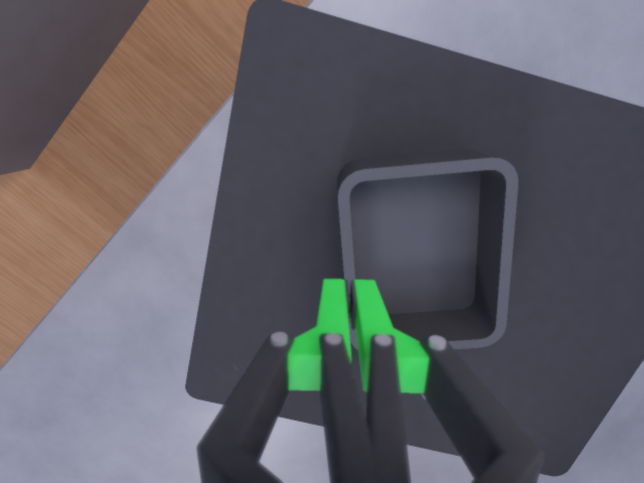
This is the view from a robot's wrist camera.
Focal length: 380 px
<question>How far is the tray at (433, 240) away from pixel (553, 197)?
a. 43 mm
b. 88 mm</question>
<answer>b</answer>
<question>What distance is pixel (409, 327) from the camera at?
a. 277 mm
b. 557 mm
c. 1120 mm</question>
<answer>a</answer>
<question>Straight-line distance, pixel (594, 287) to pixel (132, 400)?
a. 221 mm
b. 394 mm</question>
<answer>b</answer>
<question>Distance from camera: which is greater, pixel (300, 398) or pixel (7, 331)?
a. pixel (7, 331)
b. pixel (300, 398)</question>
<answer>a</answer>
